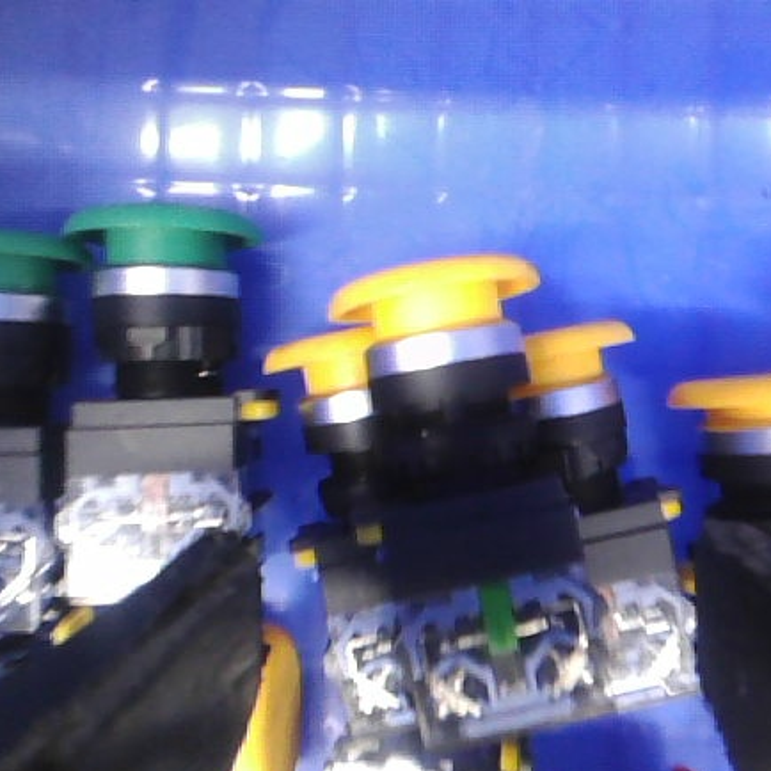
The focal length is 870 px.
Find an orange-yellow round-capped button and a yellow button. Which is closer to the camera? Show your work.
Orange-yellow round-capped button: pixel (452, 292), depth ≈ 14.9 cm
Yellow button: pixel (333, 359), depth ≈ 17.3 cm
Comparison: 14.9 < 17.3
Answer: orange-yellow round-capped button
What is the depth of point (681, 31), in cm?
21.0
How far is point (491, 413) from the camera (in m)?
0.151
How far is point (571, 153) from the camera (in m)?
0.207
